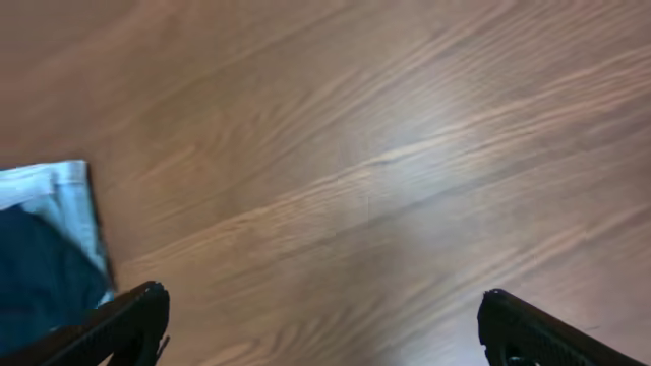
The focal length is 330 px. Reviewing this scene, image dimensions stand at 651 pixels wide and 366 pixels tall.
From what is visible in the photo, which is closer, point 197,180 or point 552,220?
point 552,220

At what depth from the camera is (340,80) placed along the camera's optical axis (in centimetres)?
44.2

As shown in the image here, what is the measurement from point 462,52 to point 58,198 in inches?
23.11

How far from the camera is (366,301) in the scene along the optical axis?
1.344 feet

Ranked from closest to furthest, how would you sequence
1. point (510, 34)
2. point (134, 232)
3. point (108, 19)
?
point (510, 34) → point (134, 232) → point (108, 19)

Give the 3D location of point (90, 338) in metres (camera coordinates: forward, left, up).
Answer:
(0.065, 0.047, -0.031)

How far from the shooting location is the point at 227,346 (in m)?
0.441

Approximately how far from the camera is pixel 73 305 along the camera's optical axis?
44.1 cm

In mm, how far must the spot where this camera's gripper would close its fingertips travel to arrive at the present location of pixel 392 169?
337

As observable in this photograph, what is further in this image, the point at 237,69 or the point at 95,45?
the point at 95,45

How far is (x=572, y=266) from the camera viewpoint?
368 millimetres

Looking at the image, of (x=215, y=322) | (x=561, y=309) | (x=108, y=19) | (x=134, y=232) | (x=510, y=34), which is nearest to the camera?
(x=561, y=309)

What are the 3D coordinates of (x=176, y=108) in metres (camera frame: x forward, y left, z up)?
(0.489, 0.224, 0.112)

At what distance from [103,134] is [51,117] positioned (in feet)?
0.359

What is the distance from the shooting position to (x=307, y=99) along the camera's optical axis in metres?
0.449

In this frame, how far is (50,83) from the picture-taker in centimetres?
54.2

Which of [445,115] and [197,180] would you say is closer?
[445,115]

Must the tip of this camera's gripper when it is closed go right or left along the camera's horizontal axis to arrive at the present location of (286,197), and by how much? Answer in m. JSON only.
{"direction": "left", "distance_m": 0.053}

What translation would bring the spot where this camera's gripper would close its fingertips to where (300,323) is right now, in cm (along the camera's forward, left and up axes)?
(32.8, 3.3, -14.6)

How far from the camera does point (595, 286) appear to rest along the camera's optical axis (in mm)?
362

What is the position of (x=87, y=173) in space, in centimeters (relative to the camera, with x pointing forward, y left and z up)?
(51.0, 37.2, 1.6)

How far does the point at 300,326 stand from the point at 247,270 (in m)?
0.101

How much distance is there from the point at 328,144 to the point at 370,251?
0.148 metres

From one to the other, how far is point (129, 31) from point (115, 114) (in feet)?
0.445

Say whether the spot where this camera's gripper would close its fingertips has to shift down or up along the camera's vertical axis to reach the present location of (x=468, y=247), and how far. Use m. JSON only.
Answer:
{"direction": "down", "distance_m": 0.042}

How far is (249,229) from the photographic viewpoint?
0.448 m

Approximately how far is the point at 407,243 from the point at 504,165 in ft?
0.485
